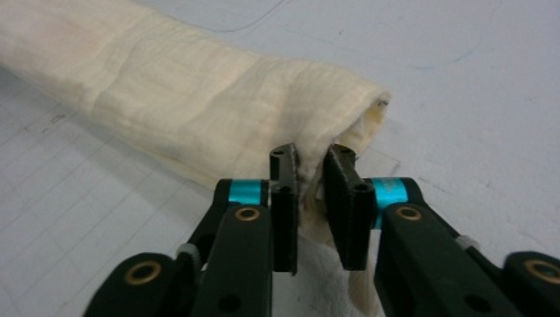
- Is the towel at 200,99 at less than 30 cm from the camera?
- Yes.
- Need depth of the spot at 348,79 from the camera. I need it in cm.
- I'd say 10.2 cm.
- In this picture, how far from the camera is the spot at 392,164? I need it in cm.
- Around 12.9 cm.
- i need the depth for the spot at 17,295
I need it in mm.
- Approximately 119 mm.
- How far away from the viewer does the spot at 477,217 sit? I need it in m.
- Depth: 0.112 m.
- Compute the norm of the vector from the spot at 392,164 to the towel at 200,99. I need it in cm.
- My estimate is 9.3 cm.
